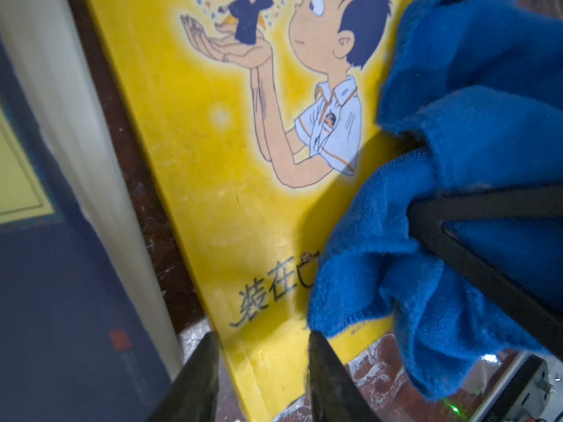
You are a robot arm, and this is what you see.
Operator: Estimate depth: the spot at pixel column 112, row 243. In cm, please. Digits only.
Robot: 7.9
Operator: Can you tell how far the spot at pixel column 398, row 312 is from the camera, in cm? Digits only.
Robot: 11.2
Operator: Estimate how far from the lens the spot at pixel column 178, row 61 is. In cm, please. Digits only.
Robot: 7.6
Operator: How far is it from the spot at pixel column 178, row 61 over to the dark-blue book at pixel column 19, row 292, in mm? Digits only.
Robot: 87
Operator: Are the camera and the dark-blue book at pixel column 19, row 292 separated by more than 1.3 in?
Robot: Yes.
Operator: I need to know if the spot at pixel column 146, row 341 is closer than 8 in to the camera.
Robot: Yes.
